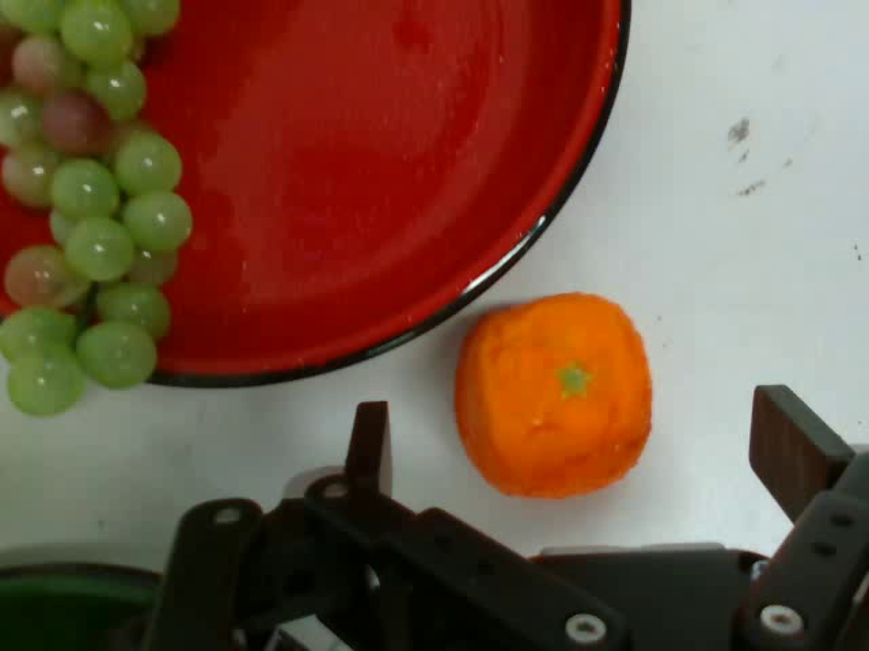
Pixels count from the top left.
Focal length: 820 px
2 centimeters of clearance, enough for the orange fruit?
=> No
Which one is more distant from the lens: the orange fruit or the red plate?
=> The red plate
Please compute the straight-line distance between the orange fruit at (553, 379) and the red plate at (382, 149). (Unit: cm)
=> 10.2 centimeters
